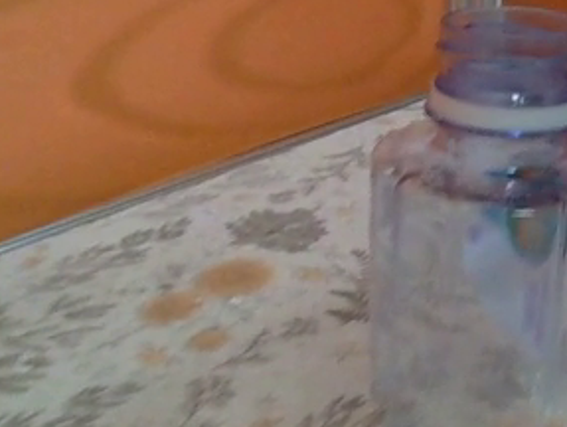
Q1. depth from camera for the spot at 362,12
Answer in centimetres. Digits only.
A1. 66.9

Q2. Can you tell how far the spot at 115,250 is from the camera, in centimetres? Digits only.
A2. 46.9

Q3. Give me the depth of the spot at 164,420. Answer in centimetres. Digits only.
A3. 32.6

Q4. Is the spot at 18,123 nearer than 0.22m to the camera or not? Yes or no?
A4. no

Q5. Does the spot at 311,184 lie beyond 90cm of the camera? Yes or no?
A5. no

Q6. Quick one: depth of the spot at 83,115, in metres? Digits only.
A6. 0.542

